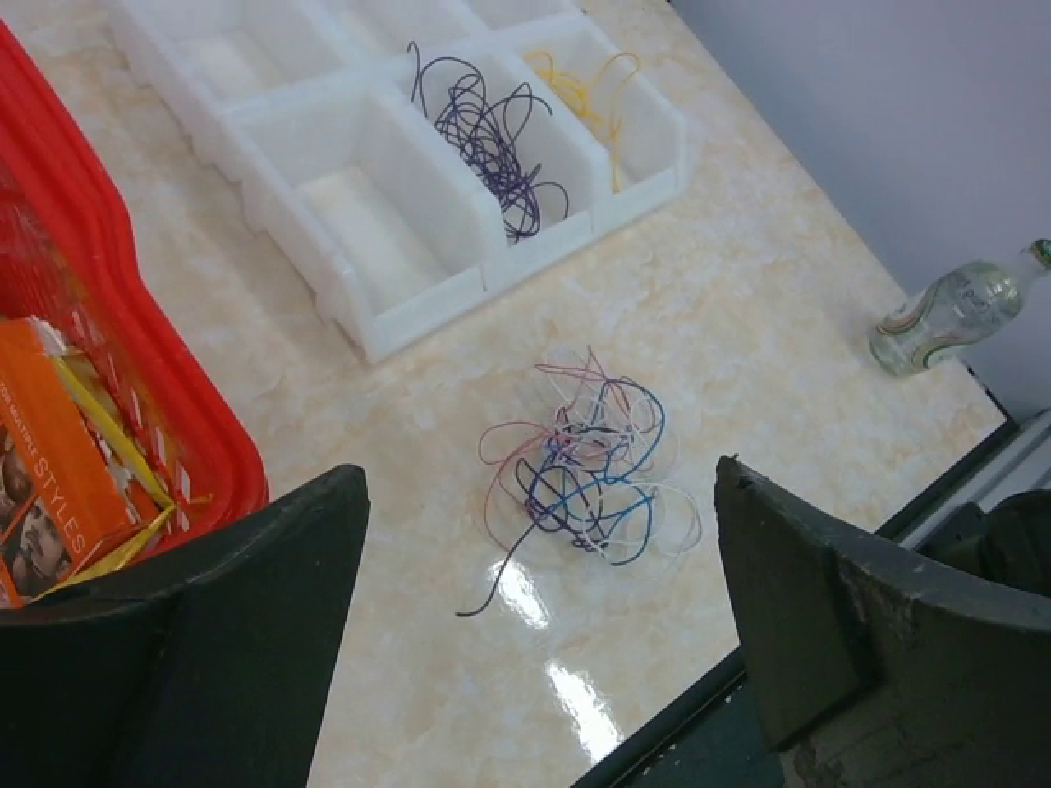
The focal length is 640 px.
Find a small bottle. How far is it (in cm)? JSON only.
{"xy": [953, 312], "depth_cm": 56.1}
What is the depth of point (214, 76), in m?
0.52
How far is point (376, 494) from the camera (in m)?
0.42
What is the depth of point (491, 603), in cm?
41.0
